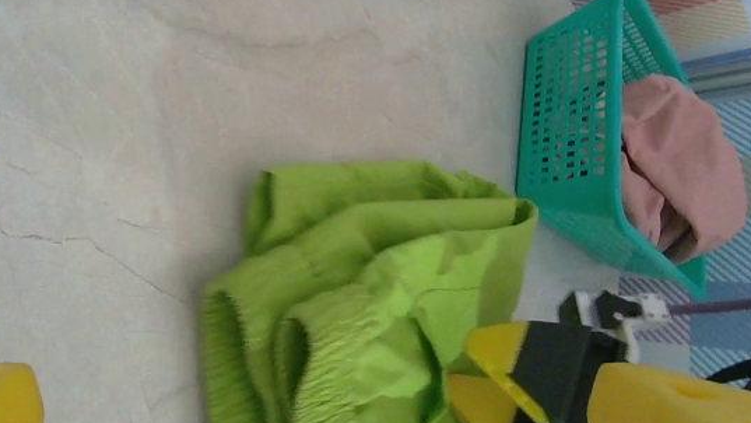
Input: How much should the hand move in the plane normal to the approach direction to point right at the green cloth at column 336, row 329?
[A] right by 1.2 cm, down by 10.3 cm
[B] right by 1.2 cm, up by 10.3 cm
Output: A
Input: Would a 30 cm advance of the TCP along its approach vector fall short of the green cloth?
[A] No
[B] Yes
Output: A
